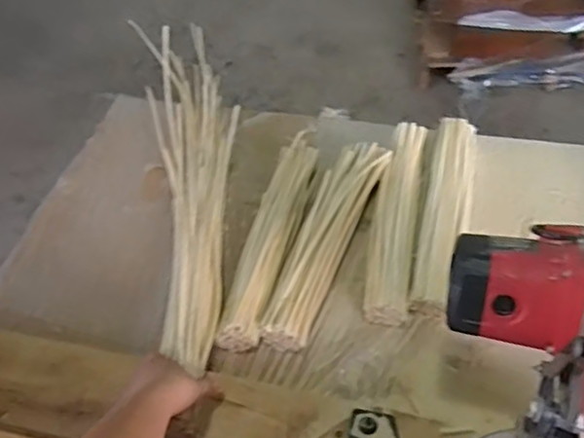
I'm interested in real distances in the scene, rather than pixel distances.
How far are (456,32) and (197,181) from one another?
1699 millimetres

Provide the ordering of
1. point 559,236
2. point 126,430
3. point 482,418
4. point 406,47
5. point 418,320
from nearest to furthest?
point 126,430
point 559,236
point 482,418
point 418,320
point 406,47

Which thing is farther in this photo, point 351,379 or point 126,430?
point 351,379

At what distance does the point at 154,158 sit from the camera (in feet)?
3.581

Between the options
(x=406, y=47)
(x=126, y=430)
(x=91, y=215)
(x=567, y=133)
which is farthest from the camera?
(x=406, y=47)

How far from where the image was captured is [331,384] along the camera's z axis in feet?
2.622

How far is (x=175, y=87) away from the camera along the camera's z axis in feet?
3.969

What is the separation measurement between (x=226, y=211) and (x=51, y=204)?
30.5cm

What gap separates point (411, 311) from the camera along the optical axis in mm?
853

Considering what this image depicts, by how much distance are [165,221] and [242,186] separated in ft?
0.481

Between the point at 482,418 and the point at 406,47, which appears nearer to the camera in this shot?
the point at 482,418

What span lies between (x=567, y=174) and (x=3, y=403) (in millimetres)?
930

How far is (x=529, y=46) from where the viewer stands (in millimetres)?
2265

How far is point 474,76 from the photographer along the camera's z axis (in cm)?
234.9

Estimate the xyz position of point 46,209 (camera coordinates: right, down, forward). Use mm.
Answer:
(-418, -16, 1036)

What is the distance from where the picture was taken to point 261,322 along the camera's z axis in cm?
81.7

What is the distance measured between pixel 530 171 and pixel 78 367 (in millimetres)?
790

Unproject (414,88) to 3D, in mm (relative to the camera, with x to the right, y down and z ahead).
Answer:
(472, -506, 2357)

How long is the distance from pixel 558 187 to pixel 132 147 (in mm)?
741

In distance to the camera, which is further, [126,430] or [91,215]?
[91,215]

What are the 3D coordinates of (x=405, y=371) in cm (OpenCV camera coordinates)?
(14.9, 20.0, 80.2)

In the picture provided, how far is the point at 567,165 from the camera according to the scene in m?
1.057

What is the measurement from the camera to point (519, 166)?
3.485 ft
